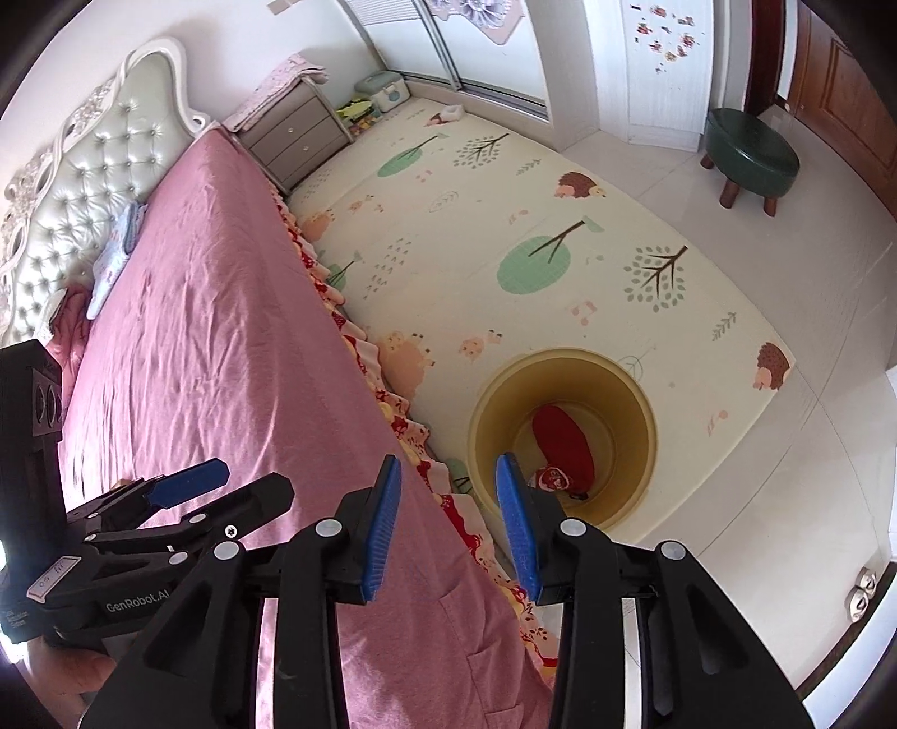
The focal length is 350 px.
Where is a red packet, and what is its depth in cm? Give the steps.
Pixel: (563, 442)
Endpoints: (546, 462), (586, 439)
Size in pixels = sqrt((586 - 546)^2 + (462 - 439)^2) = 46 px
Physical size ≈ 9.5 cm
Depth = focal length * physical size / size in pixels = 350 * 9.5 / 46 = 72.3 cm
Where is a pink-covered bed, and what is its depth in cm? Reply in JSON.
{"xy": [213, 348], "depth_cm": 40.1}
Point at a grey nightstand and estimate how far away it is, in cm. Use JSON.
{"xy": [295, 134], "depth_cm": 115.8}
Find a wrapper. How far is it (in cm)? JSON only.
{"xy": [553, 479], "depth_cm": 65.8}
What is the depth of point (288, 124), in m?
1.10
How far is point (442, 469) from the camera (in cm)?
64.8
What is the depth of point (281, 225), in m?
0.81
